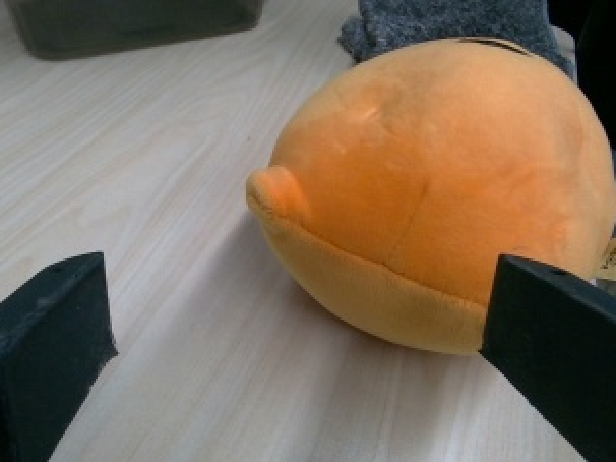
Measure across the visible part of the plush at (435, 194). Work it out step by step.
Real size ≈ 12.6 cm
Opposite edges: (299, 284), (584, 97)
Apparent size = √((584 - 299)² + (284 - 97)²) = 341 px
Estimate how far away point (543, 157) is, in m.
0.135
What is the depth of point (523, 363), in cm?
8.6
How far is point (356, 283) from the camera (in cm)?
14.5
